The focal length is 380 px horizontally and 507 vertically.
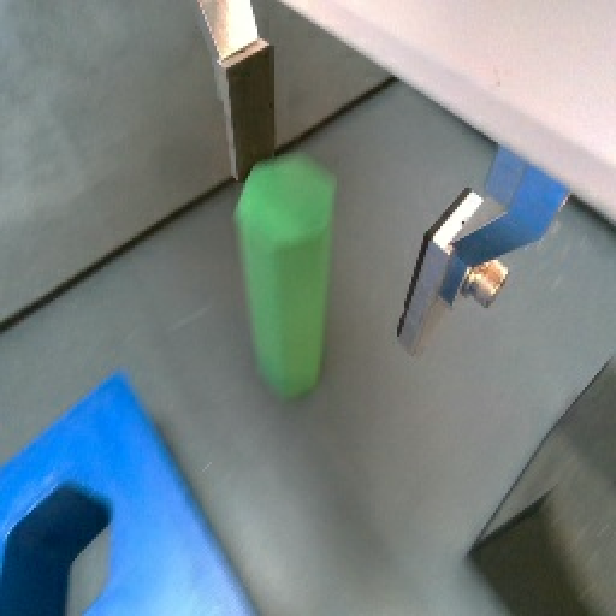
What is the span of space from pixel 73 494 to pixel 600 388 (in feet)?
0.849

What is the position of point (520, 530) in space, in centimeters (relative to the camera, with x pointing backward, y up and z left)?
(-14.1, -6.2, -8.3)

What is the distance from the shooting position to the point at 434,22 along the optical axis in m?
0.068

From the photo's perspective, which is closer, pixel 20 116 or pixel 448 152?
pixel 20 116

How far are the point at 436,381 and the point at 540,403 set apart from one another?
0.061 metres

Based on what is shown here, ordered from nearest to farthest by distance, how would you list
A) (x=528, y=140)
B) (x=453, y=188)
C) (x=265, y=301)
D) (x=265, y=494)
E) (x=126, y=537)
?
(x=528, y=140), (x=126, y=537), (x=265, y=301), (x=265, y=494), (x=453, y=188)

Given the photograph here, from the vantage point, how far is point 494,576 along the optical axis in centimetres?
17.0

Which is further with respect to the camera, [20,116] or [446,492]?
[20,116]

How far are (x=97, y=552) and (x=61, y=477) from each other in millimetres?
50

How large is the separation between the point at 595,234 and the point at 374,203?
0.169 meters

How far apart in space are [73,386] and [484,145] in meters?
0.352

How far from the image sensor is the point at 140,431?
16.3 cm

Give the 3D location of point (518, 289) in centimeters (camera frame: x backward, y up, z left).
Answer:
(-26.1, 1.1, -15.2)

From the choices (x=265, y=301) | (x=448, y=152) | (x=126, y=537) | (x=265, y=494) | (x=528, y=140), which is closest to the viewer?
(x=528, y=140)

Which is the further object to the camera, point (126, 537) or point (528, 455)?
point (528, 455)

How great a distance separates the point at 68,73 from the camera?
245 mm

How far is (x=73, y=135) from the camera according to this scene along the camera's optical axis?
0.817 ft

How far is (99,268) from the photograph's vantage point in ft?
0.879

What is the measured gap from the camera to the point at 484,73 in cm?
6.4

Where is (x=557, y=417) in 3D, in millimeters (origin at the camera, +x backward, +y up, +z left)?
(-220, -47, -151)

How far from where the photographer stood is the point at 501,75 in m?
0.062

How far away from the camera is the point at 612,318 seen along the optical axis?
0.251 m

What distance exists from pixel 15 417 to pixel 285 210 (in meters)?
0.191
